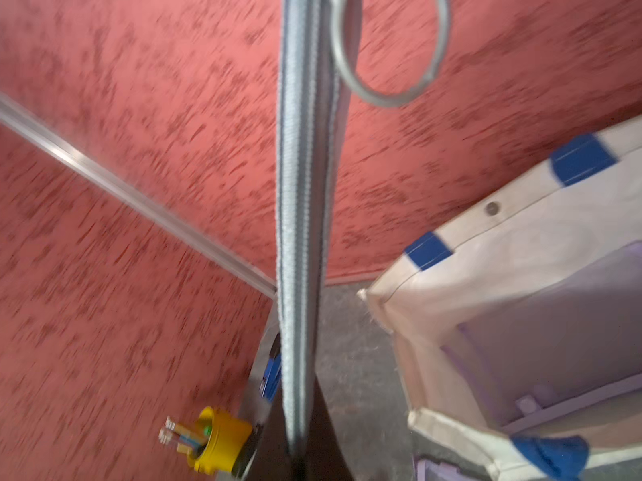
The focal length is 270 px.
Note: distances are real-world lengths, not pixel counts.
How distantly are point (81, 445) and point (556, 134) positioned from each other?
3.061 ft

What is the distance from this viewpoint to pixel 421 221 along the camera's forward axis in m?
0.494

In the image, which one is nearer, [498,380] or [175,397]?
[498,380]

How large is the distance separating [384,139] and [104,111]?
495mm

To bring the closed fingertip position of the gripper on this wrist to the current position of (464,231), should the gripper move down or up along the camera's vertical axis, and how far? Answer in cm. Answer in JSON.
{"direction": "up", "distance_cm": 5.8}

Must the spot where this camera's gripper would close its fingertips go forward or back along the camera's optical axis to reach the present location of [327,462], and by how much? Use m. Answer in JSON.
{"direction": "back", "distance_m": 0.033}

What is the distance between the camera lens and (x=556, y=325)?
35.2 centimetres

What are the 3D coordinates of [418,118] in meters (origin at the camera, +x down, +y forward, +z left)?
(-0.139, 0.342, -0.117)

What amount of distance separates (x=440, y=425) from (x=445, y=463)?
24.5cm

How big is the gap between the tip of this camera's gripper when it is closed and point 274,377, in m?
0.620

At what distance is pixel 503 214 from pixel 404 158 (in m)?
0.146

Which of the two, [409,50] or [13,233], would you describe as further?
[13,233]

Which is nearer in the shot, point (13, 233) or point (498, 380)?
point (498, 380)

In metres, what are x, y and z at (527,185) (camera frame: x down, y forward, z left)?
(-0.049, 0.282, -0.195)

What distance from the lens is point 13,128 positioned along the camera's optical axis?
513 millimetres

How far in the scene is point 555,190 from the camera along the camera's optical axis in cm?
28.0

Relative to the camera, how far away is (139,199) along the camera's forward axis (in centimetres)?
66.1

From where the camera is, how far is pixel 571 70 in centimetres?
27.6

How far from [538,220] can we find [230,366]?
78.5 centimetres

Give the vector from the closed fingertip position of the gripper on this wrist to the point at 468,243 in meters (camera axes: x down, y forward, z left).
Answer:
(-0.047, 0.216, -0.167)

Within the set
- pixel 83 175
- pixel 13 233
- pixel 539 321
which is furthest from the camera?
pixel 83 175

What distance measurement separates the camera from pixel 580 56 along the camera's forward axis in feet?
0.874

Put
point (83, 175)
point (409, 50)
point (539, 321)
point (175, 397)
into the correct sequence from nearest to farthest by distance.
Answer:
1. point (409, 50)
2. point (539, 321)
3. point (83, 175)
4. point (175, 397)

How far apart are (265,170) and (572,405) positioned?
19.71 inches

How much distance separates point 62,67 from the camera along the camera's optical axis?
0.389 m

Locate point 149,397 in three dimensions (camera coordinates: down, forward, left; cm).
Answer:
(35.5, 61.9, 42.0)

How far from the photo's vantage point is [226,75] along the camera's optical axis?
343mm
